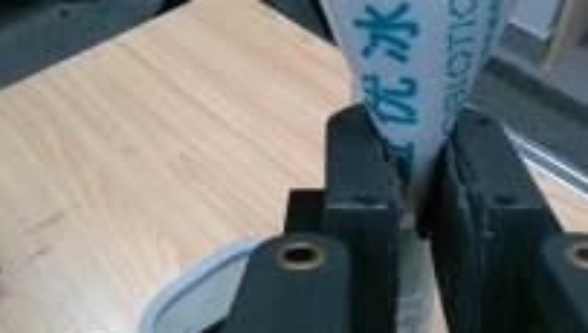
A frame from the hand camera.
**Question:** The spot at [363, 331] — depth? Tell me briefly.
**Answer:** The spot at [363, 331] has a depth from the camera of 0.082 meters.

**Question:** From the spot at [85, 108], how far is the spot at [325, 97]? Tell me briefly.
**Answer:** The spot at [85, 108] and the spot at [325, 97] sit about 0.192 meters from each other.

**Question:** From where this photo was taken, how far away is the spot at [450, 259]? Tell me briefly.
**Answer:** Along the camera's viewing axis, the spot at [450, 259] is 0.088 meters out.

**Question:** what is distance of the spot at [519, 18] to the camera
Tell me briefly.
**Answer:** From where the picture was taken, the spot at [519, 18] is about 1.459 meters away.

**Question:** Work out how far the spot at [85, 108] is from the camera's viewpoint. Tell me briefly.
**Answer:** The spot at [85, 108] has a depth from the camera of 0.512 meters.

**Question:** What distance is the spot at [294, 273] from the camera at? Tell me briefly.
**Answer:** The z-distance from the camera to the spot at [294, 273] is 0.069 meters.

